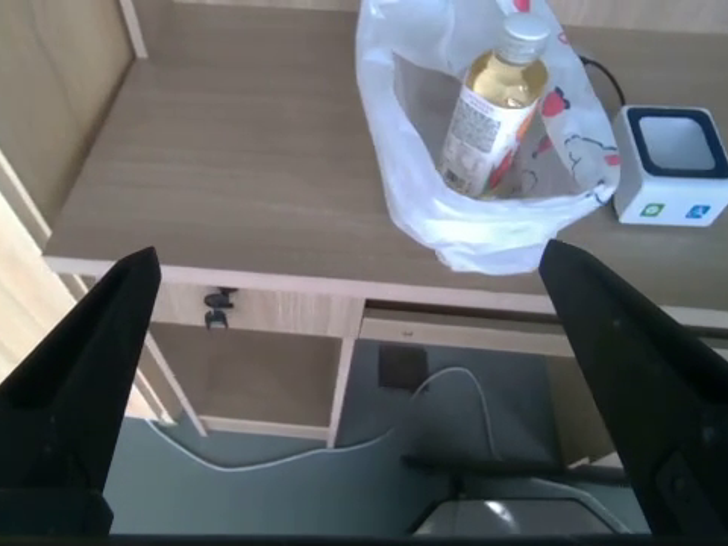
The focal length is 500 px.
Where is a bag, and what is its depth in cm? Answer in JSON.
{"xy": [420, 37], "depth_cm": 54.7}
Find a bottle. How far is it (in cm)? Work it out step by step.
Location: (505, 81)
Edge pixels: (463, 89), (531, 119)
Apparent size = √((531 - 463)² + (119 - 89)²) = 74 px
Real size ≈ 6.2 cm
Depth = focal length × real size / apparent size = 500 × 6.2 / 74 = 41.9 cm
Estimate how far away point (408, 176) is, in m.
0.40
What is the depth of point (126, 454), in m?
1.04
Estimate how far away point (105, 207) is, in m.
0.49
